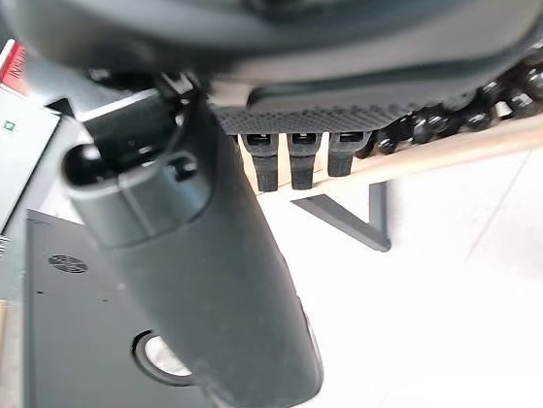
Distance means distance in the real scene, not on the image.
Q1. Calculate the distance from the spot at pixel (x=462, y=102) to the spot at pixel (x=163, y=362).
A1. Approximately 0.790 m

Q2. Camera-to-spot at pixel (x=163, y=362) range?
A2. Approximately 0.702 m

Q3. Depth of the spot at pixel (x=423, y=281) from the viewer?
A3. Approximately 0.482 m

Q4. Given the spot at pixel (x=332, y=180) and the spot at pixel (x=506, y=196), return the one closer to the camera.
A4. The spot at pixel (x=332, y=180)

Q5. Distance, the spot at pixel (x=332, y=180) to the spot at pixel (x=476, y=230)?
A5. Approximately 0.406 m

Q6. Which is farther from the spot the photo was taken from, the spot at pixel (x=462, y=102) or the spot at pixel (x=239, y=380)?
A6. The spot at pixel (x=462, y=102)

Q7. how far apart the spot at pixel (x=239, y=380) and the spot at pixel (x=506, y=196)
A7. Approximately 0.527 m

